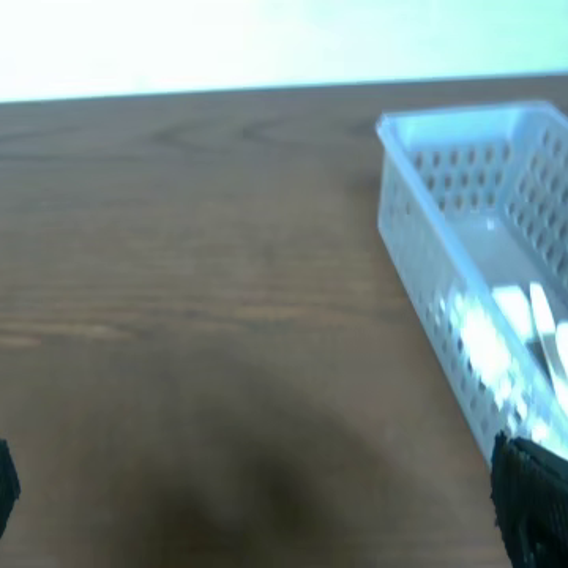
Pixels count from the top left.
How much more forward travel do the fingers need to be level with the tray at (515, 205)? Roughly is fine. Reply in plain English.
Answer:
It's 12 inches.
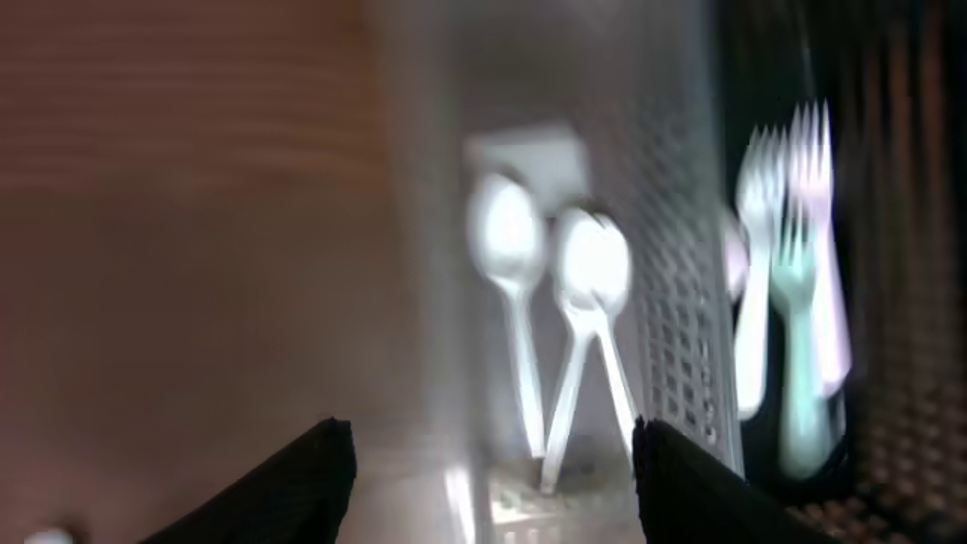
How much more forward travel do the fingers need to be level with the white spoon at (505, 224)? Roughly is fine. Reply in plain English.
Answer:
It's 8 inches.
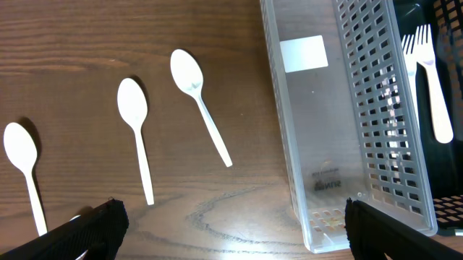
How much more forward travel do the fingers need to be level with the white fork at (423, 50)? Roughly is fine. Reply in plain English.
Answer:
It's 10 inches.
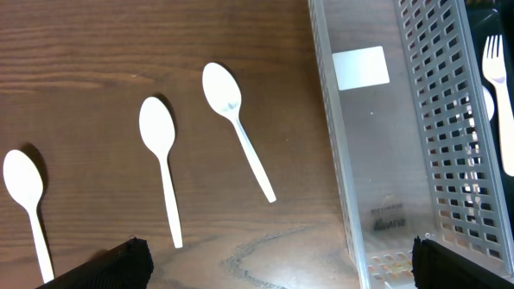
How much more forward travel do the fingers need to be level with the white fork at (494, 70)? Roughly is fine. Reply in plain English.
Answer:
It's 10 inches.
